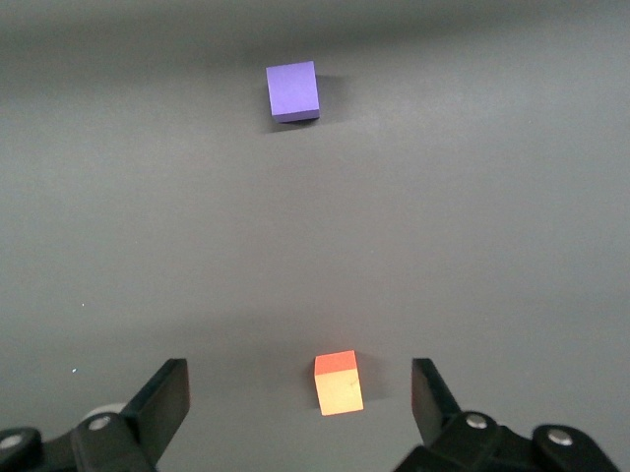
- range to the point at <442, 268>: 569 millimeters.
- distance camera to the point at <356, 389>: 540 millimeters.
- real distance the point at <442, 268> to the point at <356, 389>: 216 millimeters.
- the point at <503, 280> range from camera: 569 millimeters.
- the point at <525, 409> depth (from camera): 597 millimeters.
